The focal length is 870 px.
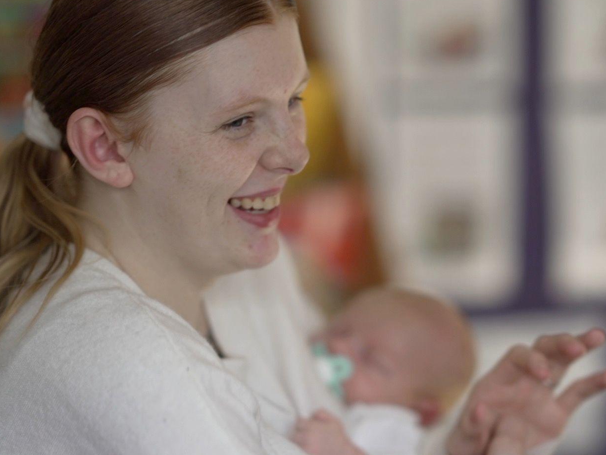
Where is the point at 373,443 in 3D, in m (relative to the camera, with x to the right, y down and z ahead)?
(0.10, 0.31, 1.24)

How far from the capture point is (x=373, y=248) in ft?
6.80

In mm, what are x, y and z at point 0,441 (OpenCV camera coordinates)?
(-285, 202, 836)

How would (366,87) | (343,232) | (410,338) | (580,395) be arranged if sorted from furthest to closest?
(366,87) → (343,232) → (410,338) → (580,395)

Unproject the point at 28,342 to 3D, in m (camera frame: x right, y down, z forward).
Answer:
(-0.26, 0.11, 0.84)

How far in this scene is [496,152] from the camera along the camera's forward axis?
261cm

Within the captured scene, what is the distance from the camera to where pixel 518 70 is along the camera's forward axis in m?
2.57

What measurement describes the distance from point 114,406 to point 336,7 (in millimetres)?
1832

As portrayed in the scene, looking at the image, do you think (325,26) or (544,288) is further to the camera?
(544,288)

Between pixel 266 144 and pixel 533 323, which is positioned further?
pixel 533 323

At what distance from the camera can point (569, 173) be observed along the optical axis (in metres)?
2.65

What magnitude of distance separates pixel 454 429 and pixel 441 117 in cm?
154

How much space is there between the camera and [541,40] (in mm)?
2574

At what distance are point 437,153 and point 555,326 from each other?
692mm

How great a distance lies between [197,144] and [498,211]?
1.92m

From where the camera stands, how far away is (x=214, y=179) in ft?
2.91

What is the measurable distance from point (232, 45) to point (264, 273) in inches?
20.5

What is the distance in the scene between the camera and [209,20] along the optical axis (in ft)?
2.76

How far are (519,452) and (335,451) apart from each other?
23 cm

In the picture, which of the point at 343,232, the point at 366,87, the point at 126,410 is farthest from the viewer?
the point at 366,87

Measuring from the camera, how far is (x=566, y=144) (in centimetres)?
263

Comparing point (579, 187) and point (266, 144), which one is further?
point (579, 187)

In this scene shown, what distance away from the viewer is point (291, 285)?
4.48ft
